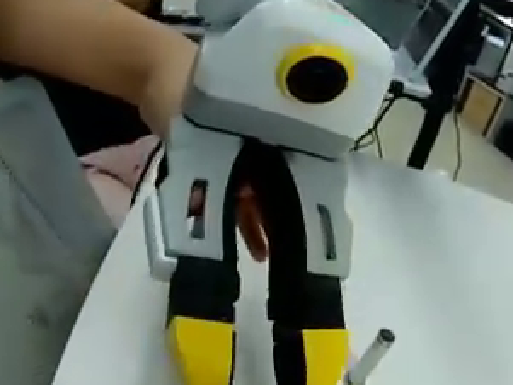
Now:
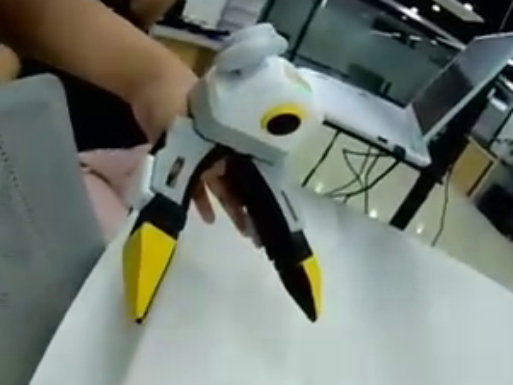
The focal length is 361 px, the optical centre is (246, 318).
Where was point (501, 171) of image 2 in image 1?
[512, 106]
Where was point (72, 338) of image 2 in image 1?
[96, 322]
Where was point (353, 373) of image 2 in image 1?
[390, 315]
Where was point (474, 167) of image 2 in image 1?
[485, 106]
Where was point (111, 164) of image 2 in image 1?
[119, 161]
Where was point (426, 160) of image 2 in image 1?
[427, 91]
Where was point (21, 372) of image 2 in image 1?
[51, 365]
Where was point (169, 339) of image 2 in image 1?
hidden
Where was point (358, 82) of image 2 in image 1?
hidden
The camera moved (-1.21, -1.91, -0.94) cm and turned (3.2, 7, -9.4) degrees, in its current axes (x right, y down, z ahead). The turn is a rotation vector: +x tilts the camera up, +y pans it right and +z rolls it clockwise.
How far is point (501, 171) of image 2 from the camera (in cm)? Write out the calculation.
In image 1: (512, 106)
Lens distortion: too large to triangulate
Estimated depth ≈ 369.1 cm
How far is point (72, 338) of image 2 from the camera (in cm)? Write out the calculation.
In image 1: (96, 322)
Lens distortion: too large to triangulate
Estimated depth ≈ 25.0 cm
